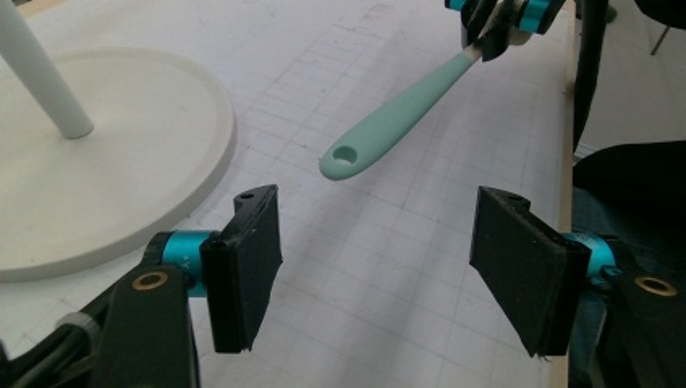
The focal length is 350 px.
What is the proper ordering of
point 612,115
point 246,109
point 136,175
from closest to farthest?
point 136,175 → point 246,109 → point 612,115

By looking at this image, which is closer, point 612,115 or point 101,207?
point 101,207

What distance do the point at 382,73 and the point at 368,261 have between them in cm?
19.2

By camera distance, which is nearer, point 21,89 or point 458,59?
point 458,59

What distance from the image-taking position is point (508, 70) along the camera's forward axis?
0.342 metres

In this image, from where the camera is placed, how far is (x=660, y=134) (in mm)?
1252

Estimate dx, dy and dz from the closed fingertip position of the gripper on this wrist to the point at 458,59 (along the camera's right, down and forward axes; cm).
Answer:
(4.4, -7.0, 4.8)

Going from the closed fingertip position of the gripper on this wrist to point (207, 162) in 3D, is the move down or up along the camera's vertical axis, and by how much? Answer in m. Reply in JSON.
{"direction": "up", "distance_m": 0.028}

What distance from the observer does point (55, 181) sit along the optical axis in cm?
21.2

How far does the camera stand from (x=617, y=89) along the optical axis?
142.7cm

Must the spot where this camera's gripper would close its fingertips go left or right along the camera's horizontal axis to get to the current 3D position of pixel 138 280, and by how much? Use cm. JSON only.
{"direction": "left", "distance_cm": 4.8}

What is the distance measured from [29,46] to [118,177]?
8.1 centimetres

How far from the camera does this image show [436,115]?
11.47 inches

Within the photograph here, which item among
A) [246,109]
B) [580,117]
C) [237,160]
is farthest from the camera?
[580,117]

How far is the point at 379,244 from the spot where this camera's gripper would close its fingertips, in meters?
0.102

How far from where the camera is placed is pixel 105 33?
1.093 ft

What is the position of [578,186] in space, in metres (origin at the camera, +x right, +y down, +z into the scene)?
(0.250, -0.007, 0.370)

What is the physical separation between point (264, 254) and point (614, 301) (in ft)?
0.246

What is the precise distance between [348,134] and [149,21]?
34.5cm

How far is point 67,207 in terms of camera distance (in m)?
0.201

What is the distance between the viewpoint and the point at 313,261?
203 millimetres

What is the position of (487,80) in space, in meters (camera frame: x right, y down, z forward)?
(0.136, -0.107, 0.329)

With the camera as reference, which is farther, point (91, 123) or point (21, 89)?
point (21, 89)

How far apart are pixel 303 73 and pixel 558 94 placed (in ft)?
0.777

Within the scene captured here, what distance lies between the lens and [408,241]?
21.5cm

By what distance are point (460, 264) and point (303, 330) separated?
0.099 metres

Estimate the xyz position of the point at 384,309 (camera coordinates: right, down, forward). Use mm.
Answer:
(22, 62, 188)
